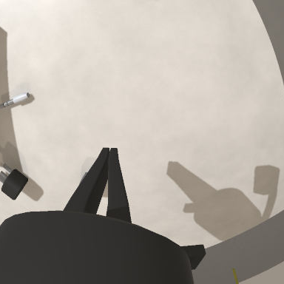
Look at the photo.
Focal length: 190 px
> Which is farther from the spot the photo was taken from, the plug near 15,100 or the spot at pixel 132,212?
the spot at pixel 132,212
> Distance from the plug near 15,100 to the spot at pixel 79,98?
8.4cm
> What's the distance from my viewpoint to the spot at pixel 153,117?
21.3cm
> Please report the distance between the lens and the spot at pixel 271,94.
19.7cm
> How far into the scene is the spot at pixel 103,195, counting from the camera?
26.8cm
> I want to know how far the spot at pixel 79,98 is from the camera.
20.0cm
